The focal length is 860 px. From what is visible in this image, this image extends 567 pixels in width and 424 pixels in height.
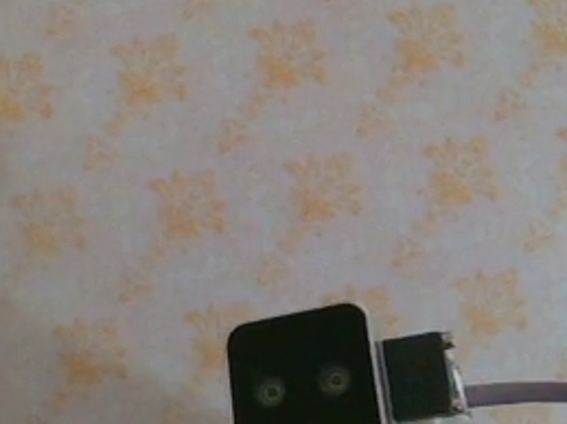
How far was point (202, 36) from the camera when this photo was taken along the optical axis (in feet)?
1.96

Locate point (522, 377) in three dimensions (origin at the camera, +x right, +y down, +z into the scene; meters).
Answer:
(0.168, 0.117, 0.608)

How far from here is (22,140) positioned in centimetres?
58.6

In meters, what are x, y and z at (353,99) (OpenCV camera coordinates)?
(0.048, -0.077, 0.603)

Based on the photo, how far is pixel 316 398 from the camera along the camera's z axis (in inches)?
8.85

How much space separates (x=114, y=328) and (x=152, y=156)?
0.399 feet

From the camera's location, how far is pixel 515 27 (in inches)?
24.02

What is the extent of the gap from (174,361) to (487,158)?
25.9cm

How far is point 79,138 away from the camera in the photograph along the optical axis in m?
0.59

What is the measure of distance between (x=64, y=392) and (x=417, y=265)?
26.0 cm

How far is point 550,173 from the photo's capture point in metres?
0.61

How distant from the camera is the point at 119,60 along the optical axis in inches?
23.31

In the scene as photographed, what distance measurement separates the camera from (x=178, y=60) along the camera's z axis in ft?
1.95

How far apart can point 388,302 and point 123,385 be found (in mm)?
193

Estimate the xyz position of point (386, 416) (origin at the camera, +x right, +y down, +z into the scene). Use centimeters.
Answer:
(2.7, 5.3, 22.1)

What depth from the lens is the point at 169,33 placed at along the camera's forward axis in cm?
59.5

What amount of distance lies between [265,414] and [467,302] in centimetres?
40.2
